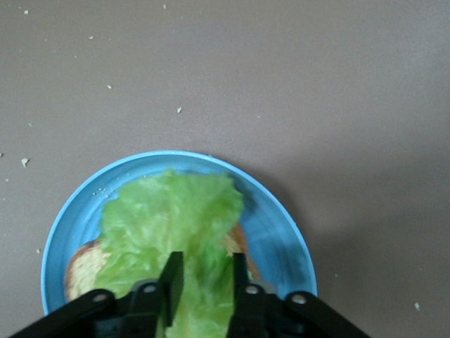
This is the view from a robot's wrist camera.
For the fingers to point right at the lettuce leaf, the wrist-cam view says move up.
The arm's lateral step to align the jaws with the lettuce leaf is 2.2 centimeters to the left.
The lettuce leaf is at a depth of 16.0 centimeters.
